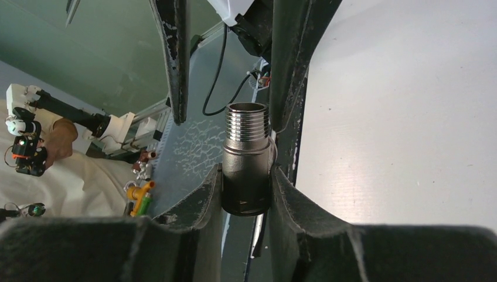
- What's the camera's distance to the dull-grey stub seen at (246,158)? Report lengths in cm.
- Roughly 11.1 cm.
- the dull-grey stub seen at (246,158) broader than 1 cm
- Yes
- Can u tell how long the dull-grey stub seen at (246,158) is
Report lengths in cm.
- 5.3 cm end to end.
